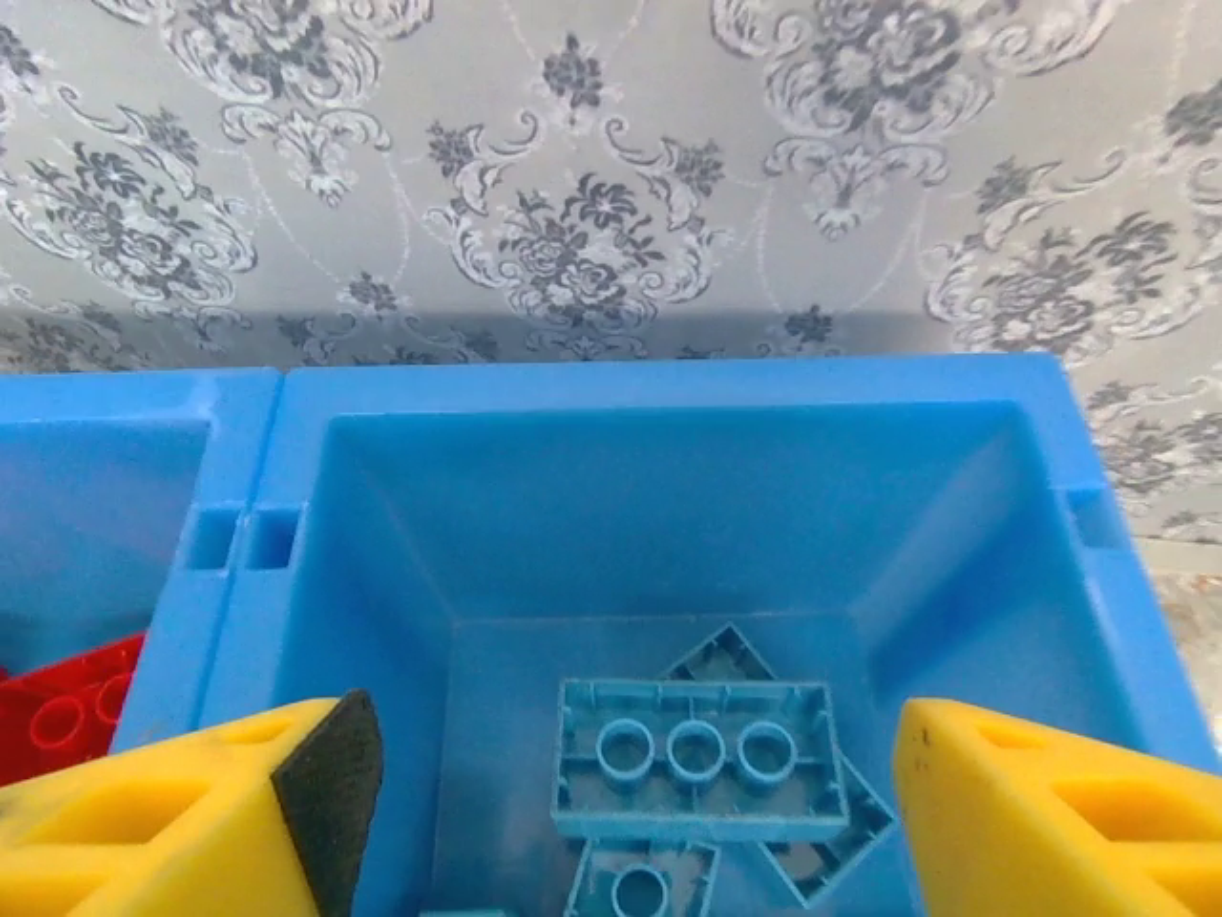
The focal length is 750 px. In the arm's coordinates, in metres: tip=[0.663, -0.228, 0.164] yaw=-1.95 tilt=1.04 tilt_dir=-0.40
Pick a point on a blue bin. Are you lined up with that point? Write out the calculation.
Blue bin: pixel (669, 383)
Spot straight below the gripper: (619, 839)
Error right in the picture ≈ 0.008 m
Error up in the picture ≈ 0.069 m
Picture right, in the arm's axes = (cos(yaw), sin(yaw)) = (cos(-1.95), sin(-1.95)) = (-0.370, -0.929)
Picture up, in the arm's axes = (-sin(yaw), cos(yaw)) = (0.929, -0.370)
Move = error right × picture right + error up × picture up = 0.008 × (-0.370, -0.929) + 0.069 × (0.929, -0.370) = (0.061, -0.033) m
New position = tip + move = (0.663, -0.228) + (0.061, -0.033) = (0.724, -0.261) m
Length of the move = √(0.061² + (-0.033)²) = 0.069 m
Lined up (within 0.02 m)? 0.069 ≥ 0.02, so no
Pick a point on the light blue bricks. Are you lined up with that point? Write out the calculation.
Light blue bricks: pixel (697, 755)
Spot straight below the gripper: (619, 839)
Error right in the picture ≈ 0.019 m
Error up in the picture ≈ 0.018 m
Picture right, in the arm's axes = (cos(yaw), sin(yaw)) = (cos(-1.95), sin(-1.95)) = (-0.370, -0.929)
Picture up, in the arm's axes = (-sin(yaw), cos(yaw)) = (0.929, -0.370)
Move = error right × picture right + error up × picture up = 0.019 × (-0.370, -0.929) + 0.018 × (0.929, -0.370) = (0.010, -0.024) m
New position = tip + move = (0.663, -0.228) + (0.010, -0.024) = (0.673, -0.252) m
Length of the move = √(0.010² + (-0.024)²) = 0.026 m
Lined up (within 0.02 m)? 0.026 ≥ 0.02, so no
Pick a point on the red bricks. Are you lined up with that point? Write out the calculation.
Red bricks: pixel (58, 717)
Spot straight below the gripper: (619, 839)
Error right in the picture ≈ -0.148 m
Error up in the picture ≈ 0.029 m
Picture right, in the arm's axes = (cos(yaw), sin(yaw)) = (cos(-1.95), sin(-1.95)) = (-0.370, -0.929)
Picture up, in the arm's axes = (-sin(yaw), cos(yaw)) = (0.929, -0.370)
Move = error right × picture right + error up × picture up = -0.148 × (-0.370, -0.929) + 0.029 × (0.929, -0.370) = (0.082, 0.127) m
New position = tip + move = (0.663, -0.228) + (0.082, 0.127) = (0.745, -0.101) m
Length of the move = √(0.082² + 0.127²) = 0.151 m
Lined up (within 0.02 m)? 0.151 ≥ 0.02, so no
